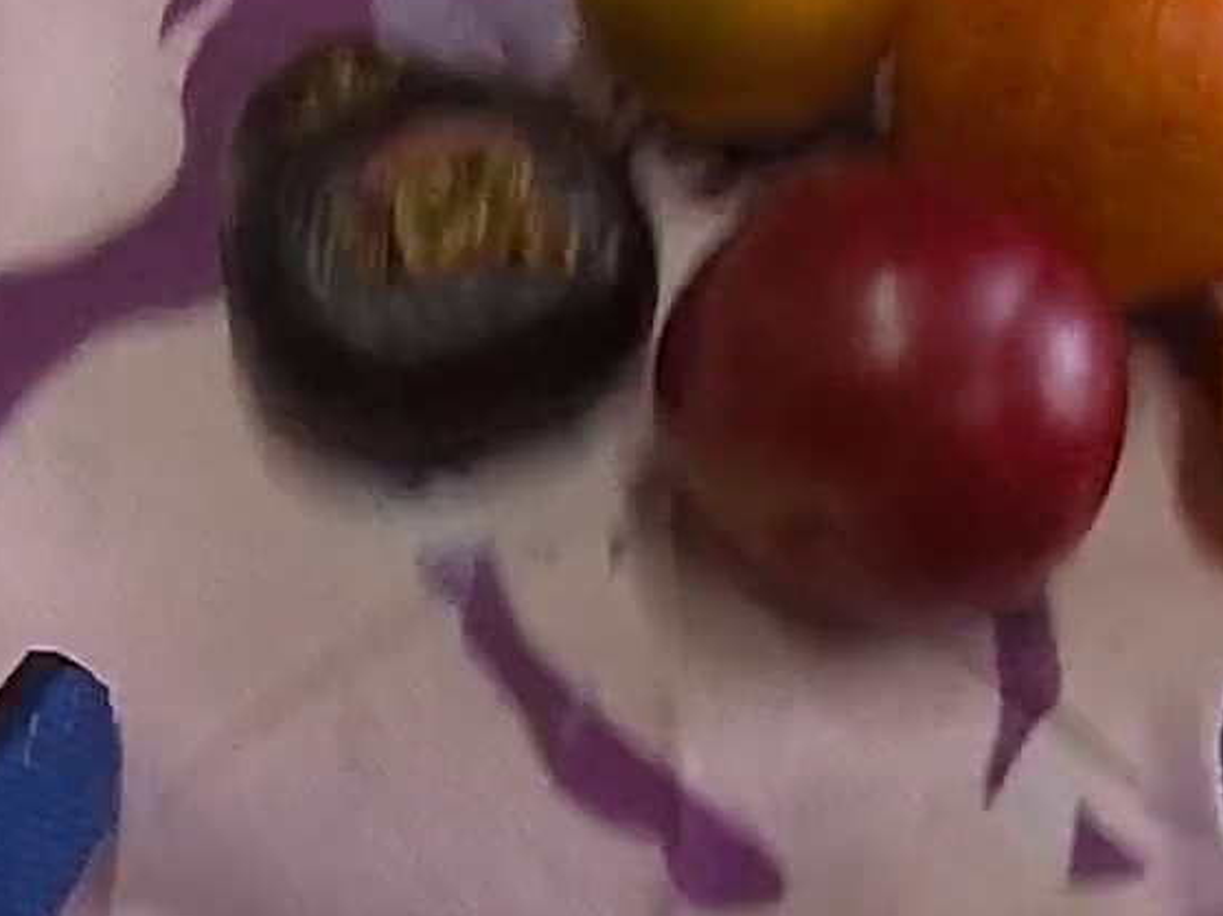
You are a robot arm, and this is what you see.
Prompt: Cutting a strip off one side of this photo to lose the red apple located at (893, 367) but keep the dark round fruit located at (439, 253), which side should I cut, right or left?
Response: right

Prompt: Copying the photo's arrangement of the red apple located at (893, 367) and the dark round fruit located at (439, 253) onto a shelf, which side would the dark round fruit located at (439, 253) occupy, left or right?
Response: left

